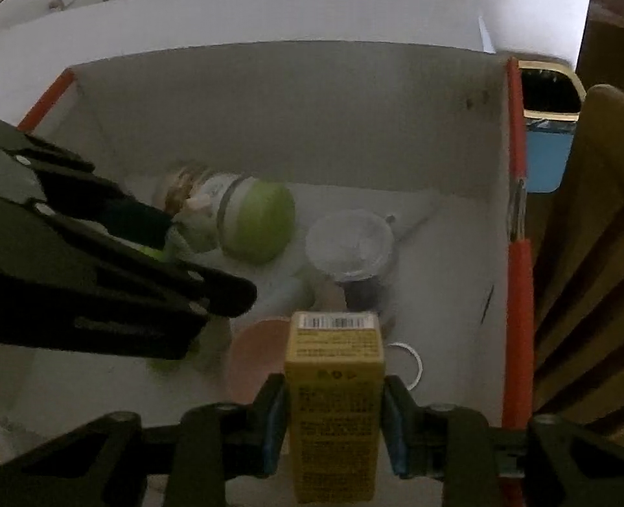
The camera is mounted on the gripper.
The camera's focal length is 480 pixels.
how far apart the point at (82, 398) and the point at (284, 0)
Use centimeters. 43.4 centimeters
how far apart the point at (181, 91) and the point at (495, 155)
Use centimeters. 18.1 centimeters
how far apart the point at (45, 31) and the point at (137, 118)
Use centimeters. 49.1 centimeters
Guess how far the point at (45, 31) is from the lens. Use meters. About 0.595 meters.
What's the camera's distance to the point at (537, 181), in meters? 1.033 meters, roughly.
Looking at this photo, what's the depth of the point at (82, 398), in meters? It's 0.244 meters away.
